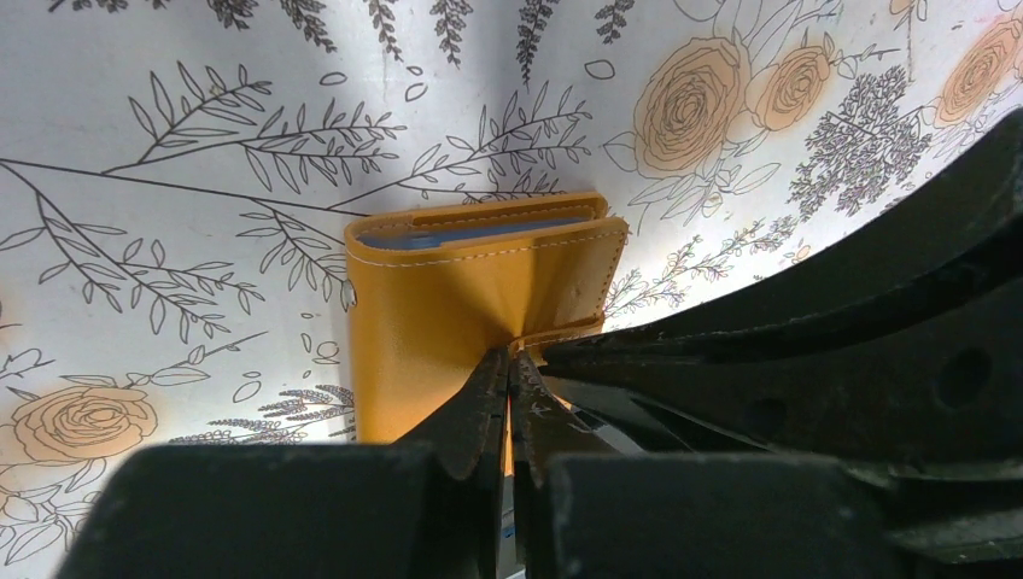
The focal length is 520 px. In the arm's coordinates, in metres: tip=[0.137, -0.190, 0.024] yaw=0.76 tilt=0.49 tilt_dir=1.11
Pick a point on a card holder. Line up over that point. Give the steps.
Card holder: at (463, 296)
Spot straight below the gripper: (480, 320)
Gap right in the image ~ -0.010 m
Gap up in the image ~ 0.026 m
Image right, in the arm's axes = (cos(yaw), sin(yaw)) = (cos(0.76), sin(0.76)) = (0.725, 0.689)
Image up, in the arm's axes = (-sin(yaw), cos(yaw)) = (-0.689, 0.725)
Move = gap right * image right + gap up * image up = -0.010 * (0.725, 0.689) + 0.026 * (-0.689, 0.725) = (-0.025, 0.012) m
Target = tip + move = (0.137, -0.190) + (-0.025, 0.012) = (0.112, -0.178) m
Length of the move = sqrt((-0.025)**2 + 0.012**2) = 0.028 m
Already lined up (within 0.02 m)? 0.028 >= 0.02, so no
